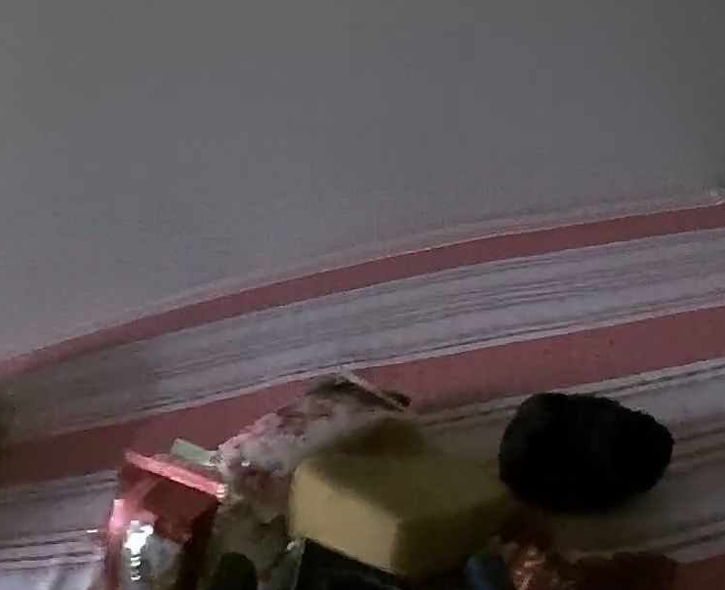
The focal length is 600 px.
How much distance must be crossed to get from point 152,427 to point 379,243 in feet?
0.923

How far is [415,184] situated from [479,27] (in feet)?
0.518

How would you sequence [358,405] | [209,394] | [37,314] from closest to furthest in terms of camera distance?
[358,405] → [209,394] → [37,314]

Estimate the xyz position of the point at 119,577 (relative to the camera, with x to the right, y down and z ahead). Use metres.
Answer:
(-0.089, 0.099, 0.186)

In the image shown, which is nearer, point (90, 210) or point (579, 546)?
point (579, 546)

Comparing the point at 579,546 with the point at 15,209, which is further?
the point at 15,209

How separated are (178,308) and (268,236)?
0.105 metres

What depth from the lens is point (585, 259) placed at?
432 millimetres

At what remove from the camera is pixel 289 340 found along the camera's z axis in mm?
409

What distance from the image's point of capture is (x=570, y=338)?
0.334 meters

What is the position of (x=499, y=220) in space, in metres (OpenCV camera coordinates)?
(0.127, -0.072, 0.549)

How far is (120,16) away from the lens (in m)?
0.455

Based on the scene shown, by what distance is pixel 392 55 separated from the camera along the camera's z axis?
19.43 inches

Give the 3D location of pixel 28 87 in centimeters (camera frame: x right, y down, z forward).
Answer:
(-30.0, -20.5, 46.6)

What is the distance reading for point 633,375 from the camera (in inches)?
11.33

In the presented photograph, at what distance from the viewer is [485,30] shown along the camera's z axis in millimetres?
489

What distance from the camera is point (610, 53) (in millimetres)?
500

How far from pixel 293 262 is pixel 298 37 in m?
0.208

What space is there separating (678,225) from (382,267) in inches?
10.22

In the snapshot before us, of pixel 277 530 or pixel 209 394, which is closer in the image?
pixel 277 530

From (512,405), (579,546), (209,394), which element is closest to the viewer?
(579,546)

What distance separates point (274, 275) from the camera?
53.6cm

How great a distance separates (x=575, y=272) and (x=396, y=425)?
240mm
